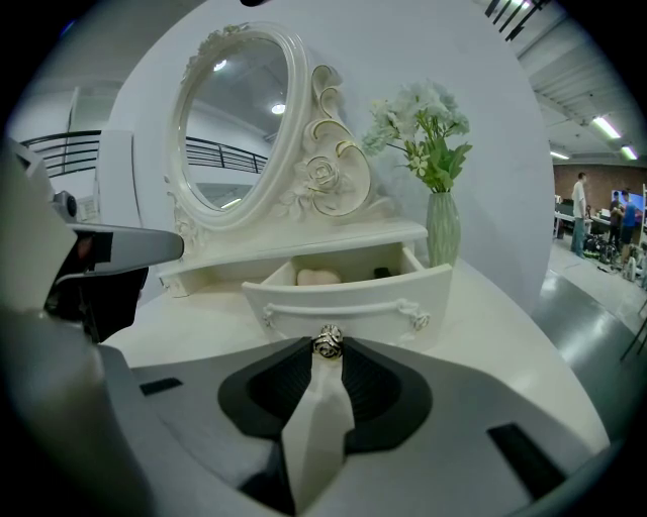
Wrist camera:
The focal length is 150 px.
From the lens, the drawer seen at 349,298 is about 9.9 cm away.
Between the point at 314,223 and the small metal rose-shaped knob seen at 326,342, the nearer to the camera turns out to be the small metal rose-shaped knob seen at 326,342.
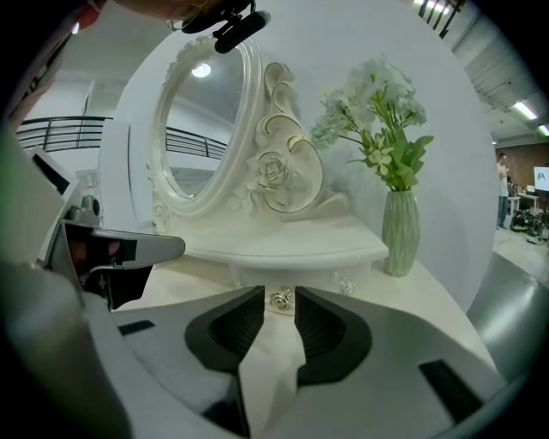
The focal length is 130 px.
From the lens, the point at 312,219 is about 21.8 cm away.
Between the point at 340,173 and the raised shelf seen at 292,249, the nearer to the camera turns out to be the raised shelf seen at 292,249.
